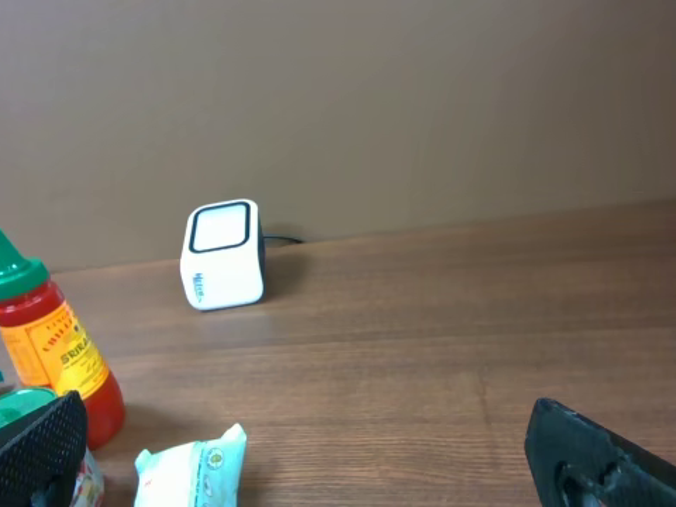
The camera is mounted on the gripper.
between the surface at (100, 24) and the surface at (340, 461) which is further from camera
Use a full sentence.
Of the surface at (100, 24) and the surface at (340, 461), the one sitting further away is the surface at (100, 24).
Tell me the distance from the viewpoint to the surface at (523, 324). Use a full sentence.
The distance from the camera to the surface at (523, 324) is 0.412 m.
i need the depth for the surface at (28, 355)
Use a full sentence.
The surface at (28, 355) appears at a camera distance of 0.301 m.
farther from camera: the surface at (304, 471) or the surface at (103, 161)? Use a full sentence.
As for the surface at (304, 471) and the surface at (103, 161), the farther away is the surface at (103, 161).
Can you estimate how far the surface at (28, 355) is from the surface at (523, 324)? Use a full sentence.
From the surface at (523, 324) to the surface at (28, 355) it is 0.392 m.
Depth estimate for the surface at (217, 234), please. Use a full sentence.
The range from the camera to the surface at (217, 234) is 0.523 m.
Tell me how far it is between the surface at (217, 234) and the surface at (304, 471). Use a full sentence.
The estimated distance from the surface at (304, 471) to the surface at (217, 234) is 0.299 m.
